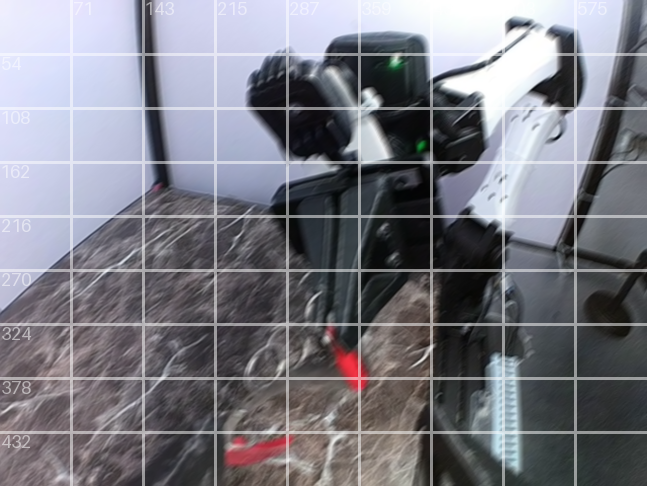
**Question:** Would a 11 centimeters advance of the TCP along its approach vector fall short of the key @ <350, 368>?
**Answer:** No.

